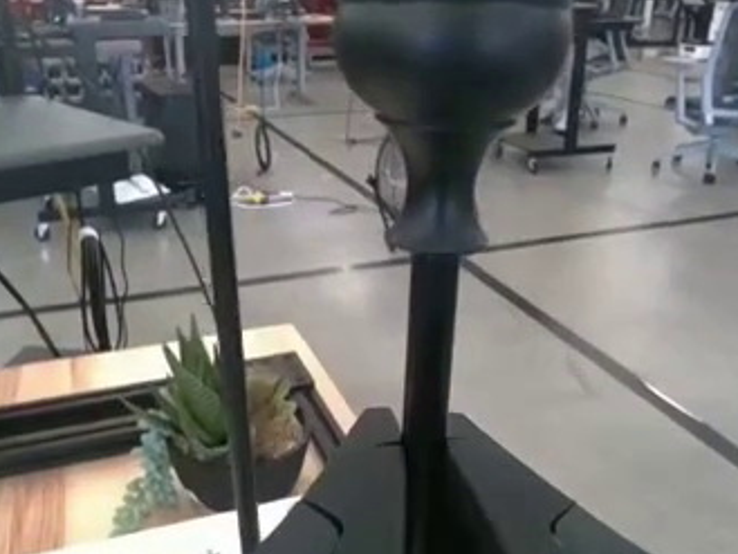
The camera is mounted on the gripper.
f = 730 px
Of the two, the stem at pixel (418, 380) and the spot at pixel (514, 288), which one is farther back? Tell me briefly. The spot at pixel (514, 288) is farther.
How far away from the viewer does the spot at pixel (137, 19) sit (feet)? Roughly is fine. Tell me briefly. Roughly 12 ft.
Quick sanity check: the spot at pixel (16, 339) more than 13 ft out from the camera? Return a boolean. false
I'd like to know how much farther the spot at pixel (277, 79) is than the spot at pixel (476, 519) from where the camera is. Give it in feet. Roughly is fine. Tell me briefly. Close to 19 ft.
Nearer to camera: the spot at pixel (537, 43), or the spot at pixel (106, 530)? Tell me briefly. That would be the spot at pixel (537, 43).
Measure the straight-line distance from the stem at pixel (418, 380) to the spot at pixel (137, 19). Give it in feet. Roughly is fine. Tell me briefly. About 13 ft.
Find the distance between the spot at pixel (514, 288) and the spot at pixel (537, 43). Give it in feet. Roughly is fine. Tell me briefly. They're about 10 ft apart.
